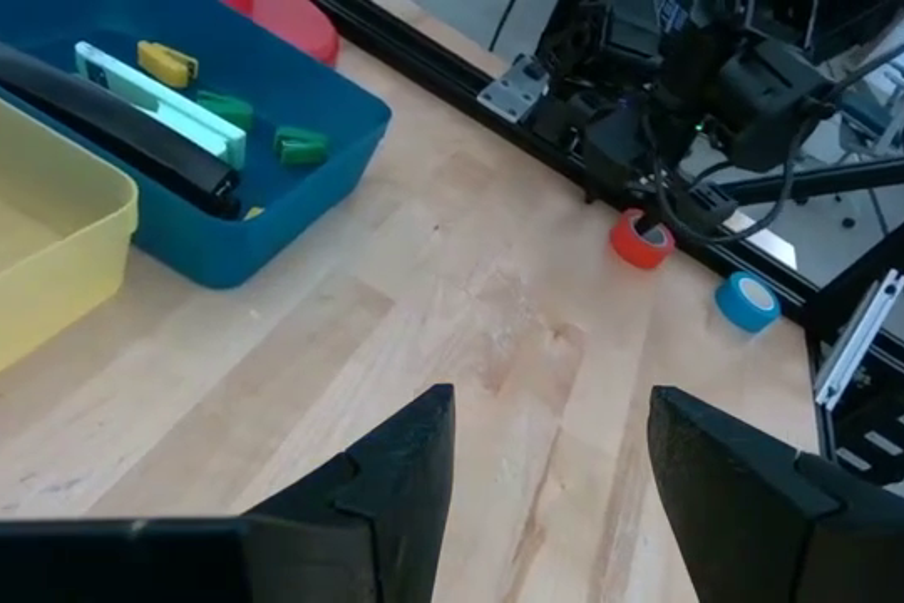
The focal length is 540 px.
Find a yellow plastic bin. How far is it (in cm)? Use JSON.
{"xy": [46, 198], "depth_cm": 29.5}
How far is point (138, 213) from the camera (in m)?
0.294
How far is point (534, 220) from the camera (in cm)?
51.1
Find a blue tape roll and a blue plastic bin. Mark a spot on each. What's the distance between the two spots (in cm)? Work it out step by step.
Blue tape roll: at (749, 302), depth ≈ 53.5 cm
Blue plastic bin: at (216, 250), depth ≈ 29.6 cm
Difference across the image ≈ 40.4 cm
Depth difference = 53.5 - 29.6 = 23.9 cm
Straight-line distance = sqrt(difference across the image^2 + depth difference^2) = sqrt(40.4^2 + 23.9^2) = 46.9 cm
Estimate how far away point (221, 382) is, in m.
0.291
